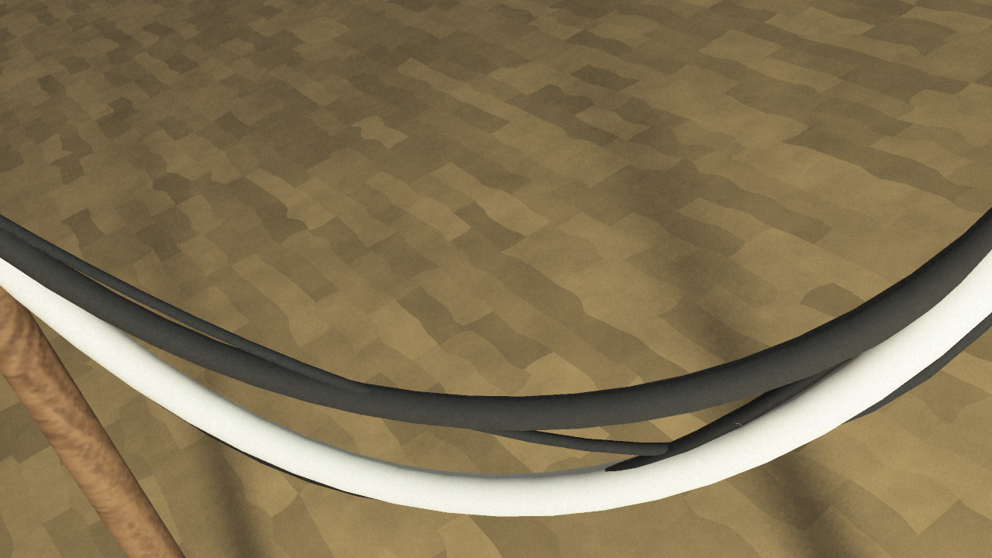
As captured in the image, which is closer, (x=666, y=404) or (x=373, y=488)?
(x=666, y=404)

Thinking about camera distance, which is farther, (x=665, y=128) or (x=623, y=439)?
(x=665, y=128)

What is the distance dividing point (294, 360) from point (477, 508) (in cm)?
6.7

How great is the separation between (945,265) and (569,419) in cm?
10.2

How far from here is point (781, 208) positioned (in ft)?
2.665

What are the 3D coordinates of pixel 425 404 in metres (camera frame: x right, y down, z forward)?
(-0.019, 0.034, 0.295)

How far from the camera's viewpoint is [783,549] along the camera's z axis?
567mm

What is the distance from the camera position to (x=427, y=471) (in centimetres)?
32.1

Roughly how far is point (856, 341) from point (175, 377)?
0.677 ft

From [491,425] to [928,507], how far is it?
1.210 feet

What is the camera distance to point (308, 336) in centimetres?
83.3

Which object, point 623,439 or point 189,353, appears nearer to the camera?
point 189,353

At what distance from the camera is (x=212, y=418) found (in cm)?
33.3

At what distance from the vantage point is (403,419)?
299 mm

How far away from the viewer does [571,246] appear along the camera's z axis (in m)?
0.843

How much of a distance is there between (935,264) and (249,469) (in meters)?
0.587

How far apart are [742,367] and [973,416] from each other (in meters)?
0.422

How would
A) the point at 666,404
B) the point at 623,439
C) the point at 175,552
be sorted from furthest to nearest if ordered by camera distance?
the point at 623,439
the point at 175,552
the point at 666,404

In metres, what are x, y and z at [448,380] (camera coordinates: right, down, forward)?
(-0.033, 0.070, 0.749)

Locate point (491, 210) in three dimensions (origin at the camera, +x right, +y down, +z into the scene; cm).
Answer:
(-0.4, -5.8, 91.5)

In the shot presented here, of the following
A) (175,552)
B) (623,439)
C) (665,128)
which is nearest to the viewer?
(175,552)

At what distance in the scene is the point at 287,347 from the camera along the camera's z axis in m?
0.829

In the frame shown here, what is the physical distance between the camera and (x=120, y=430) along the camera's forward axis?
31.38 inches
